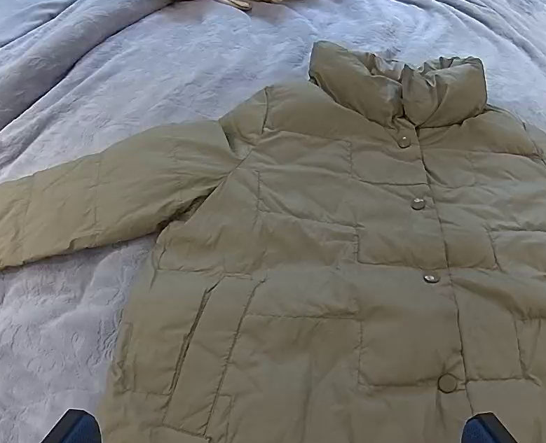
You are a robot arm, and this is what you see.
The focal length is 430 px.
**Question:** How far away from the viewer does the spot at pixel (117,141) sit? Reply in plain English.
**Answer:** Roughly 57.6 centimeters from the viewpoint.

**Question:** how far away is the tan puffer jacket located at (366,316) from the camera in this shot
Reply in plain English.
**Answer:** Its depth is about 34.3 centimeters.

